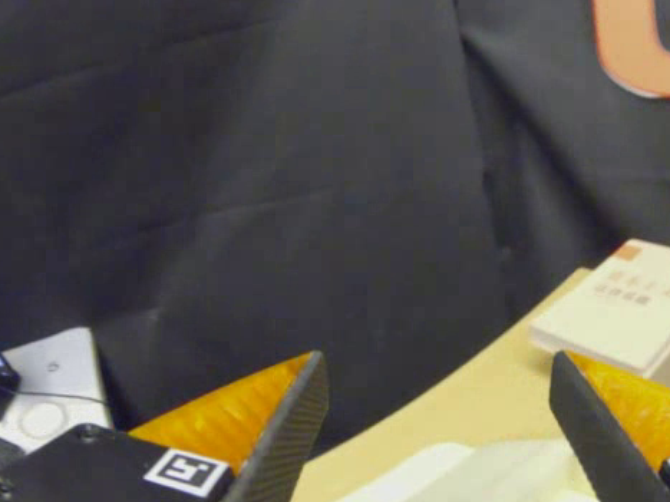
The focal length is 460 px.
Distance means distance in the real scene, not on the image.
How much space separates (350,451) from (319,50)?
29.45 inches

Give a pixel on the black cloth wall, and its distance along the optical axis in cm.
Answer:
(164, 60), 70.6 cm

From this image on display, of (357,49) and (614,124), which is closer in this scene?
(614,124)

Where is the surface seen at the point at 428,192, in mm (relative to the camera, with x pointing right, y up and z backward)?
(191, 136, -930)

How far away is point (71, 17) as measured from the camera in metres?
0.618

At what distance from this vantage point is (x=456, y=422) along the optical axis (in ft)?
1.826

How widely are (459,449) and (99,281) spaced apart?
2.271 ft

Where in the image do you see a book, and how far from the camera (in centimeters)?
(634, 307), 48.5 centimeters

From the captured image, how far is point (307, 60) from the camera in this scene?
776 millimetres

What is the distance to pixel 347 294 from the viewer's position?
0.949 m

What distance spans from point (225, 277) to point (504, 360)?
518mm

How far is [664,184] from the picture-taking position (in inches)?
25.47

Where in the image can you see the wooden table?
(465, 412)

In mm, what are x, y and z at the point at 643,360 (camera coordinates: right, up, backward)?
(315, -158, -409)

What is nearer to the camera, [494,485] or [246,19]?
[494,485]

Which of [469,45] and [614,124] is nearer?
[614,124]

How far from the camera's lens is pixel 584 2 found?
2.027 ft

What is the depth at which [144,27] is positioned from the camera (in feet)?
2.202

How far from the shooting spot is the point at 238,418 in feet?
0.384

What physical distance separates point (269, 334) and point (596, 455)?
0.864m
